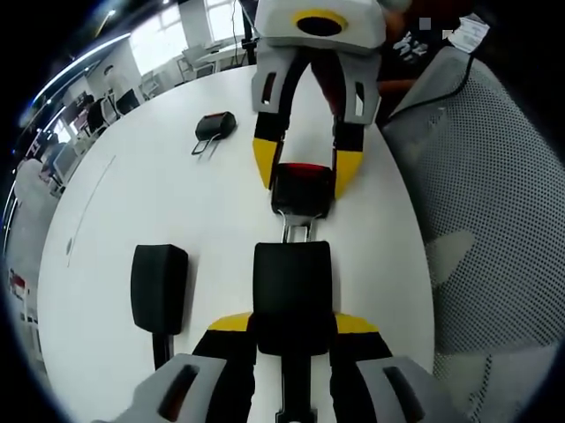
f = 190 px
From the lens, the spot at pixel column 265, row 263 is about 11.3 centimetres away.
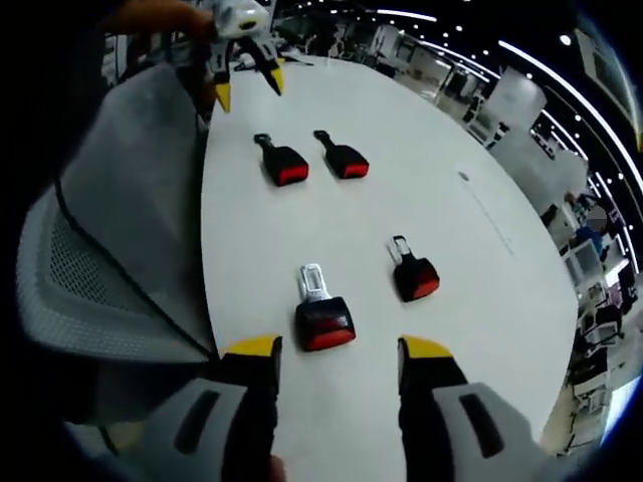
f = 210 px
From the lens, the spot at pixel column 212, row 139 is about 32.6 centimetres away.
